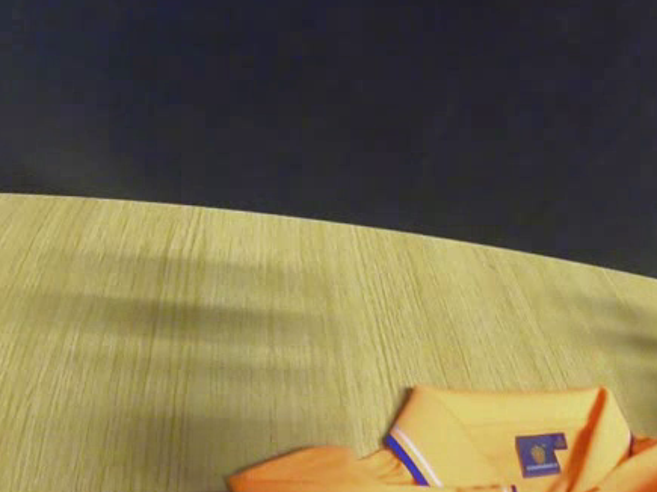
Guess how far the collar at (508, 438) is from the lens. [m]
0.248 meters
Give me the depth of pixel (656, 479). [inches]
8.6 inches
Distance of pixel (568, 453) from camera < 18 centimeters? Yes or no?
no
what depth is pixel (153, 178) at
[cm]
31.7 centimeters
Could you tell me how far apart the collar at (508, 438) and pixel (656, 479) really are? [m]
0.113 meters
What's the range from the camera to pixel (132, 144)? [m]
0.289 meters
